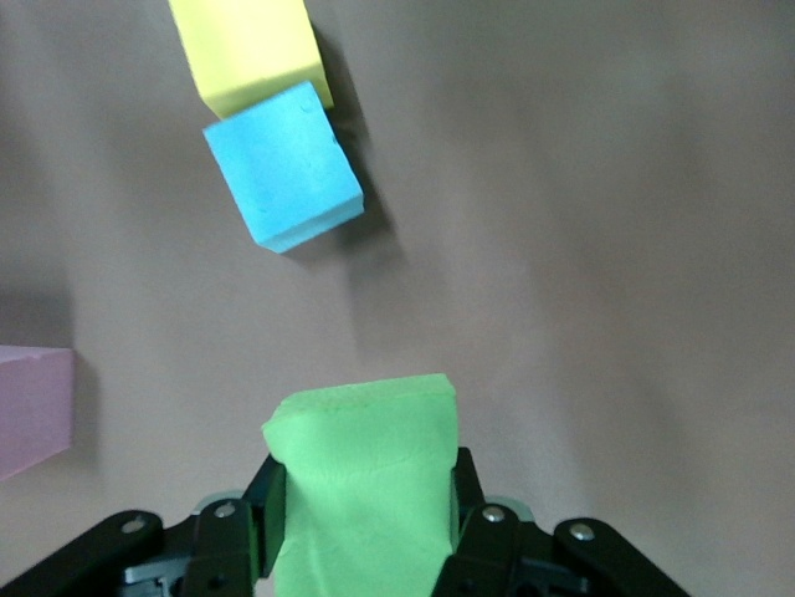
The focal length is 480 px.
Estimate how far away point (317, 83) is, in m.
0.25
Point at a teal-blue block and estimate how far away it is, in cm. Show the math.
Pixel: (293, 185)
Opposite edges: (233, 195), (338, 146)
Apparent size = √((338 - 233)² + (195 - 146)²) = 116 px
Real size ≈ 5.7 cm
Distance from the camera = focal length × real size / apparent size = 480 × 5.7 / 116 = 23.6 cm
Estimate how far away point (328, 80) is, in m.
0.29
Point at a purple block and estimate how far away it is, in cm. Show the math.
Pixel: (37, 376)
Opposite edges: (36, 348), (36, 463)
Apparent size = 463 - 348 = 115 px
Real size ≈ 6.3 cm
Distance from the camera = focal length × real size / apparent size = 480 × 6.3 / 115 = 26.3 cm
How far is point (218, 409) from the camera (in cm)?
29.5
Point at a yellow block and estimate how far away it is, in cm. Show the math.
Pixel: (250, 49)
Opposite edges: (188, 59), (317, 47)
Apparent size = √((317 - 188)² + (59 - 47)²) = 130 px
Real size ≈ 6.3 cm
Distance from the camera = focal length × real size / apparent size = 480 × 6.3 / 130 = 23.3 cm
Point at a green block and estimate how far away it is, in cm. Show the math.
Pixel: (368, 450)
Opposite edges: (287, 496), (449, 484)
Apparent size = √((449 - 287)² + (496 - 484)²) = 162 px
Real size ≈ 4.7 cm
Distance from the camera = focal length × real size / apparent size = 480 × 4.7 / 162 = 13.9 cm
